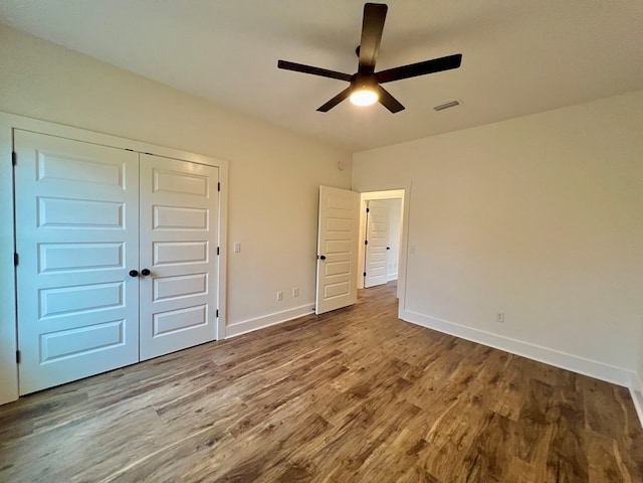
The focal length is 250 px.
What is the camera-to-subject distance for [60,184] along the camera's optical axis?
210 centimetres

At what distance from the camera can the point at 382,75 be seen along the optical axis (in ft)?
5.73

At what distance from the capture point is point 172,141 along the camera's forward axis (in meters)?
2.67

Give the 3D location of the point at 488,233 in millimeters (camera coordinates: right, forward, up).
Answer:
(2126, 3230, 96)

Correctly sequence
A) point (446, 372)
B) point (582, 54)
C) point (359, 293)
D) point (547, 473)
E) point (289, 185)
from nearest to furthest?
point (547, 473), point (582, 54), point (446, 372), point (289, 185), point (359, 293)

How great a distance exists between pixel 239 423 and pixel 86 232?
6.73ft

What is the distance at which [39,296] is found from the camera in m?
2.06

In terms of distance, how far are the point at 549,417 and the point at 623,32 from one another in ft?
9.14

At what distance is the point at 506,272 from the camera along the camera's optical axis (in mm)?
3111

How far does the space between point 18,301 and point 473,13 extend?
3832mm

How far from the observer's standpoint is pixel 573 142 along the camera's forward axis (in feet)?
8.77

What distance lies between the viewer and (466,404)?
213cm

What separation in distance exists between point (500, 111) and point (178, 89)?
3.50m

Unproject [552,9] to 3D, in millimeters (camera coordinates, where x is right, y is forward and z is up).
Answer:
(1393, 1536, 1399)

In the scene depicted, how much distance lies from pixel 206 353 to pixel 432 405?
2.31 metres

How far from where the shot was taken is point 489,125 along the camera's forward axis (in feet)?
10.5

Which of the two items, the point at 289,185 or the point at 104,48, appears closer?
the point at 104,48

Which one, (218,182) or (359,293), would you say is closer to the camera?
(218,182)

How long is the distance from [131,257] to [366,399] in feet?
8.33

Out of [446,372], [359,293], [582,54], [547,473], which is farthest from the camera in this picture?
[359,293]

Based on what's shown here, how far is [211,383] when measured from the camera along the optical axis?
2295 millimetres

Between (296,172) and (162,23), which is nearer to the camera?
(162,23)

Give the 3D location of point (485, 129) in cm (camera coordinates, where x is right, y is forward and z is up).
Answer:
(208, 322, 142)
